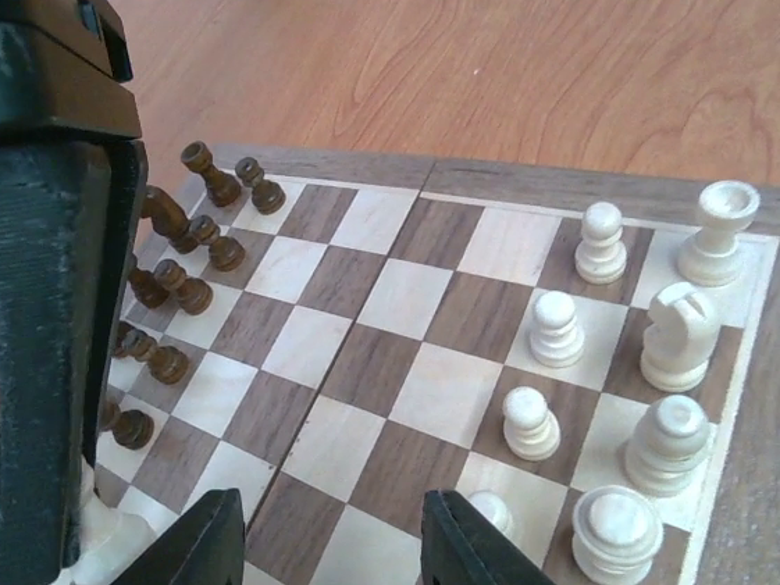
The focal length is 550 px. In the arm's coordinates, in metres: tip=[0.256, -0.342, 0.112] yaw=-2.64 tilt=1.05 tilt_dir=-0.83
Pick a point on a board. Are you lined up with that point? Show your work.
Board: at (358, 355)
Going straight down, the gripper lands at: (434, 581)
Offset right in the image ≈ -0.021 m
Offset up in the image ≈ 0.078 m
Image right, in the arm's axes = (cos(yaw), sin(yaw)) = (cos(-2.64), sin(-2.64)) = (-0.877, -0.481)
Image up, in the arm's axes = (-sin(yaw), cos(yaw)) = (0.481, -0.877)
Move = offset right * image right + offset up * image up = -0.021 * (-0.877, -0.481) + 0.078 * (0.481, -0.877) = (0.056, -0.058) m
New position = tip + move = (0.256, -0.342) + (0.056, -0.058) = (0.312, -0.400) m
Distance to move = sqrt(0.056^2 + (-0.058)^2) = 0.081 m
Lined up (within 0.02 m)? 0.081 >= 0.02, so no
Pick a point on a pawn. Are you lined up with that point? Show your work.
Pawn: at (269, 198)
Going straight down, the gripper lands at: (434, 581)
Offset right in the image ≈ -0.060 m
Offset up in the image ≈ 0.165 m
Image right, in the arm's axes = (cos(yaw), sin(yaw)) = (cos(-2.64), sin(-2.64)) = (-0.877, -0.481)
Image up, in the arm's axes = (-sin(yaw), cos(yaw)) = (0.481, -0.877)
Move = offset right * image right + offset up * image up = -0.060 * (-0.877, -0.481) + 0.165 * (0.481, -0.877) = (0.132, -0.116) m
New position = tip + move = (0.256, -0.342) + (0.132, -0.116) = (0.388, -0.458) m
Distance to move = sqrt(0.132^2 + (-0.116)^2) = 0.176 m
Lined up (within 0.02 m)? 0.176 >= 0.02, so no
